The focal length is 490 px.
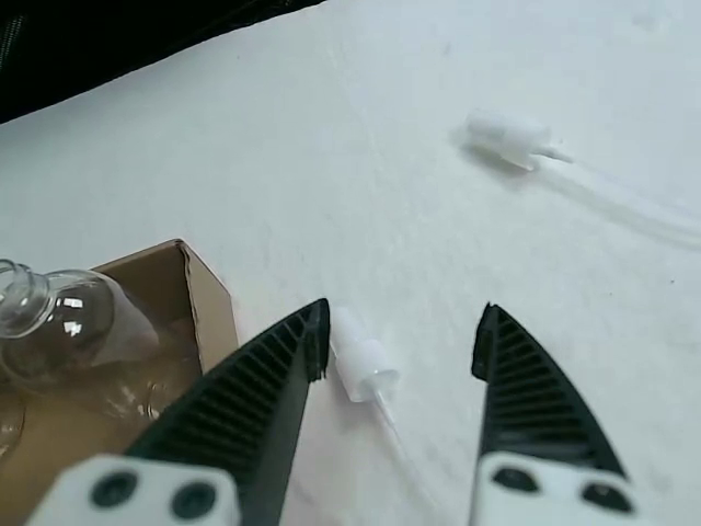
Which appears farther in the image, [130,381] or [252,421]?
[130,381]

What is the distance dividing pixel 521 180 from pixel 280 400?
221mm

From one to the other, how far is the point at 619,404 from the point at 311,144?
9.23 inches

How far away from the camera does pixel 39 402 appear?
0.261 metres

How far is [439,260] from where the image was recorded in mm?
258

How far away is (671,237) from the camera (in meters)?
0.241

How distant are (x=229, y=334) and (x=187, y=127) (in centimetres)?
20.0

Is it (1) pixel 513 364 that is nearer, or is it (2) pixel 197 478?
(2) pixel 197 478

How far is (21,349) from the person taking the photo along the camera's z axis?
0.154 metres

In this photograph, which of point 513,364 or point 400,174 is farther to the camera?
point 400,174

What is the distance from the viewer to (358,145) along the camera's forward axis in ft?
1.057

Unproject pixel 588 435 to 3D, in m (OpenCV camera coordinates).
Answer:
(0.039, 0.029, 0.083)

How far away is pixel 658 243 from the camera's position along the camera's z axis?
9.43 inches

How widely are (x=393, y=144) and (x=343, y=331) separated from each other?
0.145 meters

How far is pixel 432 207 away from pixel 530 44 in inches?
6.28

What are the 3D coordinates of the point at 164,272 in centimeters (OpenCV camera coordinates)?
(-9.0, 0.4, 23.1)

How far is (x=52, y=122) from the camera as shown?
1.350ft

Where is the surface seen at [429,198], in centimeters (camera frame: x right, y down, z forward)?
(4.1, -3.7, 28.4)

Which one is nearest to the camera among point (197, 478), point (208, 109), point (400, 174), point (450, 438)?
point (197, 478)

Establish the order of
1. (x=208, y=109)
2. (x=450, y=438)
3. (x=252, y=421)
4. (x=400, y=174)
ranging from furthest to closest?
(x=208, y=109), (x=400, y=174), (x=450, y=438), (x=252, y=421)

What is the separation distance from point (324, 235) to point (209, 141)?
13.3 centimetres

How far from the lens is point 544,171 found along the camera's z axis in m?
0.279

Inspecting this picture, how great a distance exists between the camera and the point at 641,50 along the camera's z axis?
1.054ft
